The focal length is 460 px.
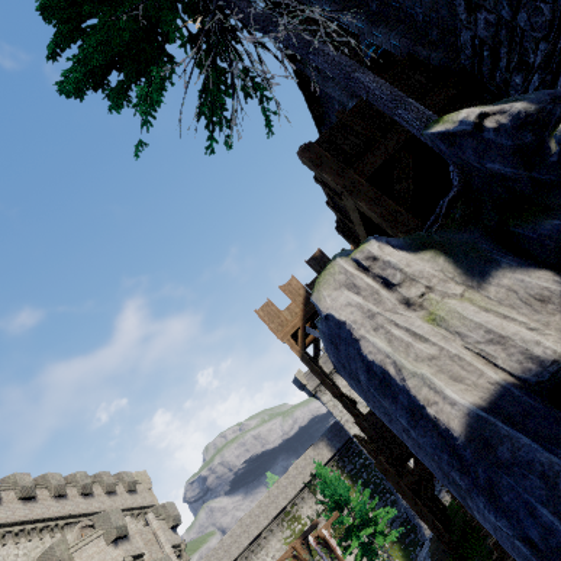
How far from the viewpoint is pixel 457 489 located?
9.61ft

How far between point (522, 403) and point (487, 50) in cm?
572

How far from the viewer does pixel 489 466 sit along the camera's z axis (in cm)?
255

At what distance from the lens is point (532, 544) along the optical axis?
2.33 m

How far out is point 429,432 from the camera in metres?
2.94

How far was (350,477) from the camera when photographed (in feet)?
187

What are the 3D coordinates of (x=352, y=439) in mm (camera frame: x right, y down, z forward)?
(8943, 18636, 57716)

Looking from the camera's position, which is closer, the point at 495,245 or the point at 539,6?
the point at 495,245

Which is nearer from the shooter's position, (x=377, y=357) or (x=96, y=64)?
(x=377, y=357)

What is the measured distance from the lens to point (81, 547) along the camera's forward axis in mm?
32704

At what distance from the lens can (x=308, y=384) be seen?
58.6 metres

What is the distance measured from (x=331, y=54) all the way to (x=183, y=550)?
41548 millimetres

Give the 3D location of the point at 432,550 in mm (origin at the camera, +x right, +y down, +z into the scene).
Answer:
(6512, 11170, 20656)

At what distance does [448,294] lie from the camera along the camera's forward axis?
352cm

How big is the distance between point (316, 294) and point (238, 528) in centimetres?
6178

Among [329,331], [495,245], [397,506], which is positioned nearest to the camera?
[495,245]

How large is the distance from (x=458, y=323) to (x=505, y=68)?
5.05 meters

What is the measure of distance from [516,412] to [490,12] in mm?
5638

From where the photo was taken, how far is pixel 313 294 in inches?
170

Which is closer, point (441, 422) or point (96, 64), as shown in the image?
point (441, 422)

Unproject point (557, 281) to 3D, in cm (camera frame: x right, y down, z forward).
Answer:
(187, 0, 303)

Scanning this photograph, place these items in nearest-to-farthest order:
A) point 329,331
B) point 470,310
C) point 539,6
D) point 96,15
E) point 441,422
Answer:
point 441,422, point 470,310, point 329,331, point 539,6, point 96,15

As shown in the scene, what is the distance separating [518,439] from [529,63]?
553cm
